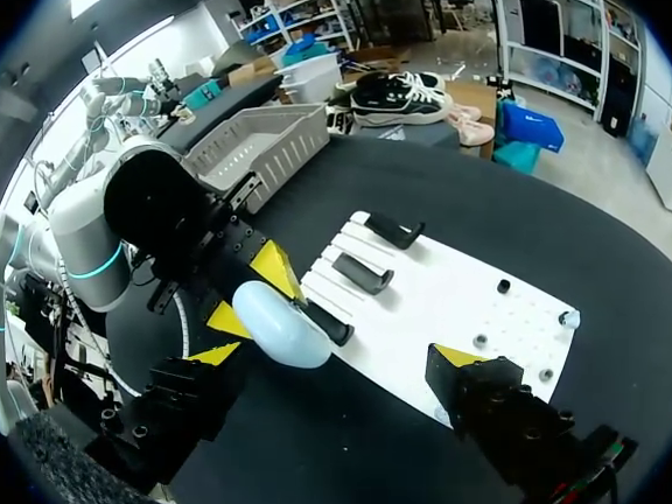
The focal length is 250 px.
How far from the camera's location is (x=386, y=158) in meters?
0.374

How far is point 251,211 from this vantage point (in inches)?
15.48

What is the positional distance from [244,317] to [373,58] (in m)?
3.008

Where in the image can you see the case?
(281, 324)

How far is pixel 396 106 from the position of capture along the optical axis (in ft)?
1.867

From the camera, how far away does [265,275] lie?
131 mm

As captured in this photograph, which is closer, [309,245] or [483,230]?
[483,230]

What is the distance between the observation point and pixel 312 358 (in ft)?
0.344

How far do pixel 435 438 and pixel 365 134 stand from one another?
0.706 meters

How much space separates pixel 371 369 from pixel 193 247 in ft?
0.600

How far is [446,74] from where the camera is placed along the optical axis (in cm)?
208.8

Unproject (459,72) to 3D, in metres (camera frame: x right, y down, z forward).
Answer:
(1.436, -2.117, 2.053)

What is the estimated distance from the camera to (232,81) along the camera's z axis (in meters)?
1.777

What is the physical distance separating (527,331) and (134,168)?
34.1cm

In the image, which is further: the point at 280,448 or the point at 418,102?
the point at 418,102

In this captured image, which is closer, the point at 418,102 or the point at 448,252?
the point at 448,252

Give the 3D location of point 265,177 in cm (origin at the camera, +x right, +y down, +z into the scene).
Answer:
(-11.6, -12.2, 38.1)

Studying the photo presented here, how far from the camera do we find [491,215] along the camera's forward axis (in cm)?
25.8
